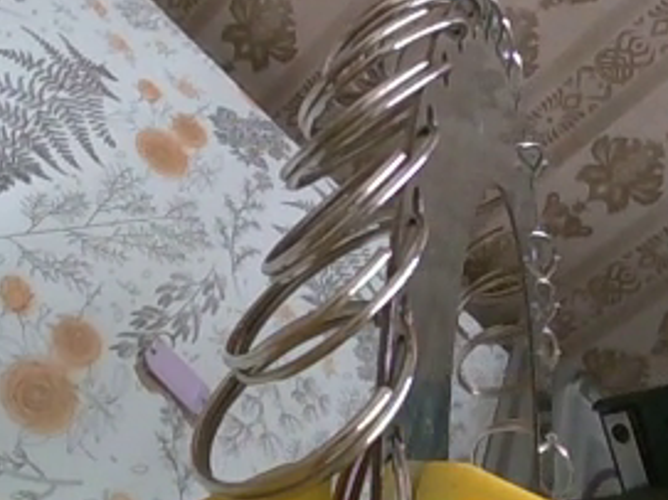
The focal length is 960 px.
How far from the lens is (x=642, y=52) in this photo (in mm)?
702

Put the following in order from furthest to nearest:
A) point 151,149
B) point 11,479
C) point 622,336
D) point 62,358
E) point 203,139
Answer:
point 622,336 → point 203,139 → point 151,149 → point 62,358 → point 11,479

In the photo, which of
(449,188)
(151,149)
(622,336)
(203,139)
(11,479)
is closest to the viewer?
(449,188)

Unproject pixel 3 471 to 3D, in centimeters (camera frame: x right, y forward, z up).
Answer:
(-14.5, 43.4, -9.7)

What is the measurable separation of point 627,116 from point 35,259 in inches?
17.82

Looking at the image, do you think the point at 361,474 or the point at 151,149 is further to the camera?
the point at 151,149

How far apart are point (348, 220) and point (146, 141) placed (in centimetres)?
55.3

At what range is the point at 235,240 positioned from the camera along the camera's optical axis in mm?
638

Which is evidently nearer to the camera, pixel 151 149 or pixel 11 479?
pixel 11 479

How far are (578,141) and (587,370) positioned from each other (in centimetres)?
21.5

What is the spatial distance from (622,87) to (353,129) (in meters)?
0.656

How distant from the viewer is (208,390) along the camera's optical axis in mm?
541

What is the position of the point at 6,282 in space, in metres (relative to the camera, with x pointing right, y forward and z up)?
(-0.166, 0.493, -0.016)

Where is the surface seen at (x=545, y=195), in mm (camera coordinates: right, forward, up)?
(173, 779, 45)

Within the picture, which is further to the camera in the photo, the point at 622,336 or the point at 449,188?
the point at 622,336

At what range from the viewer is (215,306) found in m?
0.588

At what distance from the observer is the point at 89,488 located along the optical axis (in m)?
0.459

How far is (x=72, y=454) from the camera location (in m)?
0.463

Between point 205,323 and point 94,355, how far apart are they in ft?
0.277

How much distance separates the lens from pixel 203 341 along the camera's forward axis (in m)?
0.563

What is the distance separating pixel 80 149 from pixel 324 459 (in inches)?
20.75

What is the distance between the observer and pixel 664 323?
803 millimetres

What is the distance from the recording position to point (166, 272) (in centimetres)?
57.7
